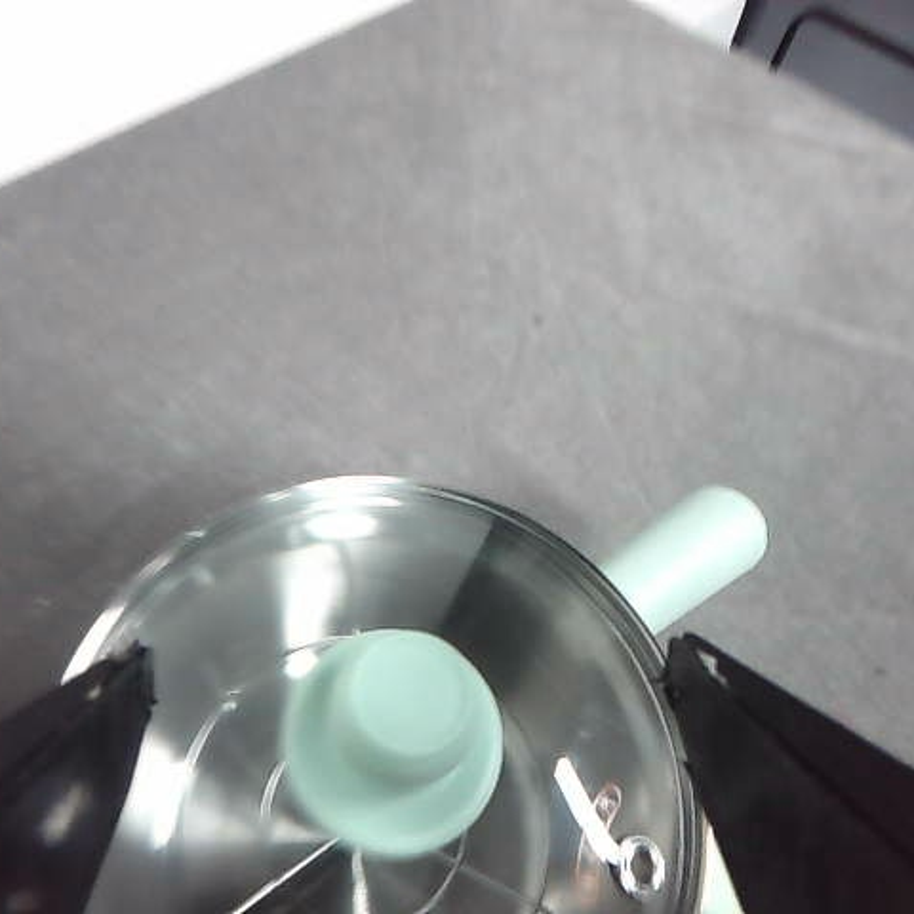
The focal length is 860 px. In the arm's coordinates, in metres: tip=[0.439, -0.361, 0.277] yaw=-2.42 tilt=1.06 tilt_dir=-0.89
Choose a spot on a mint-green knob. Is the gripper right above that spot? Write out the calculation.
Mint-green knob: at (391, 724)
Where the gripper would land: (392, 829)
Error right in the image ≈ -0.001 m
Error up in the image ≈ 0.016 m
Image right, in the arm's axes = (cos(yaw), sin(yaw)) = (cos(-2.42), sin(-2.42)) = (-0.751, -0.661)
Image up, in the arm's axes = (-sin(yaw), cos(yaw)) = (0.661, -0.751)
Move = error right × image right + error up × image up = -0.001 × (-0.751, -0.661) + 0.016 × (0.661, -0.751) = (0.011, -0.011) m
Goal = tip + move = (0.439, -0.361) + (0.011, -0.011) = (0.450, -0.372) m
Distance to move = √(0.011² + (-0.011)²) = 0.016 m
Lined up (within 0.02 m)? 0.016 < 0.02, so yes
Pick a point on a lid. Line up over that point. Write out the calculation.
Lid: at (277, 604)
Where the gripper would land: (392, 829)
Error right in the image ≈ -0.031 m
Error up in the image ≈ 0.070 m
Image right, in the arm's axes = (cos(yaw), sin(yaw)) = (cos(-2.42), sin(-2.42)) = (-0.751, -0.661)
Image up, in the arm's axes = (-sin(yaw), cos(yaw)) = (0.661, -0.751)
Move = error right × image right + error up × image up = -0.031 × (-0.751, -0.661) + 0.070 × (0.661, -0.751) = (0.070, -0.032) m
Goal = tip + move = (0.439, -0.361) + (0.070, -0.032) = (0.509, -0.393) m
Distance to move = √(0.070² + (-0.032)²) = 0.077 m
Lined up before moving (within 0.02 m)? 0.077 ≥ 0.02, so no
